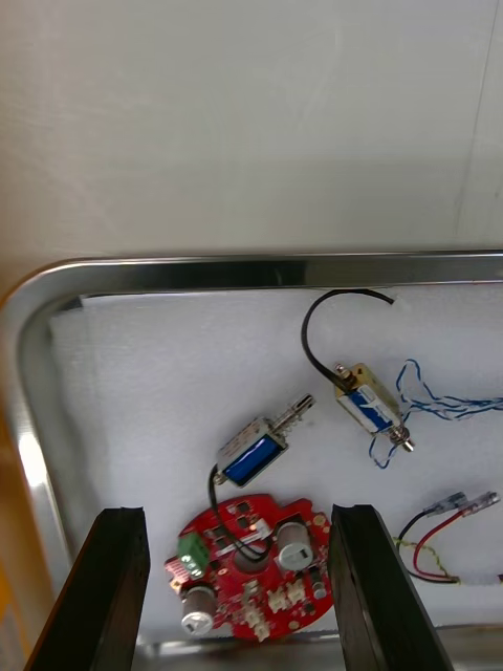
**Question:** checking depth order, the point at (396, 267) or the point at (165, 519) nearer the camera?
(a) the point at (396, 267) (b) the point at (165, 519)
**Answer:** a

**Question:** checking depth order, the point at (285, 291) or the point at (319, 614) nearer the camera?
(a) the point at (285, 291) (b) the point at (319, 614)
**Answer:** a

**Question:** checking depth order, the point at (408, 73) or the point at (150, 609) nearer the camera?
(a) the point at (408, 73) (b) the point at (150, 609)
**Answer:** a

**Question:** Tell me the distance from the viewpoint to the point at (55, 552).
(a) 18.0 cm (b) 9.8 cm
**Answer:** a

